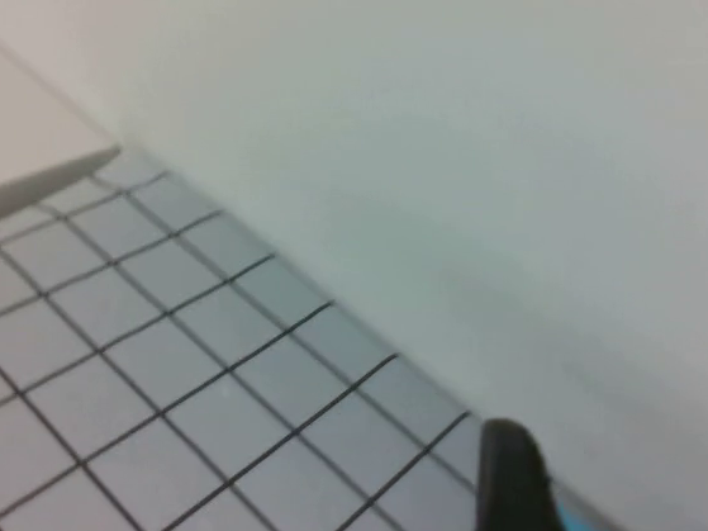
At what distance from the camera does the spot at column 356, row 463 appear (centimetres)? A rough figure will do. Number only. 35
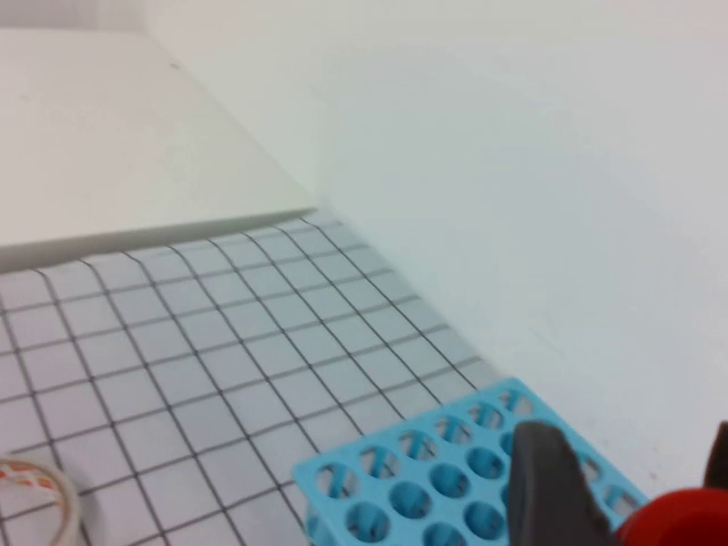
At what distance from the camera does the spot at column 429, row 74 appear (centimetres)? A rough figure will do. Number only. 60
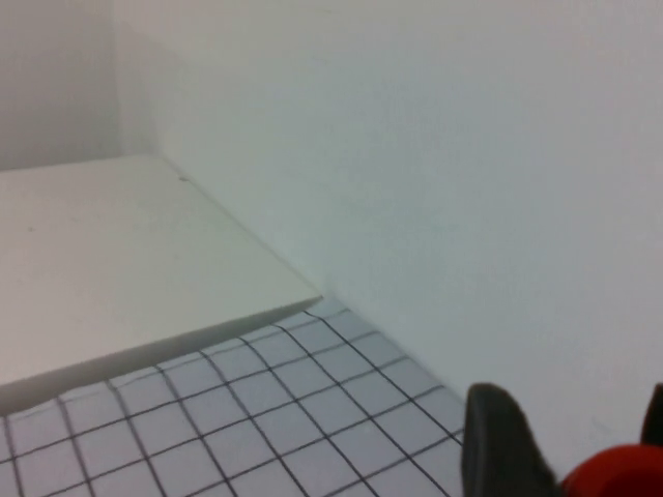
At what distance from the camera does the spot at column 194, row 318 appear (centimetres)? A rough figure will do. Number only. 63
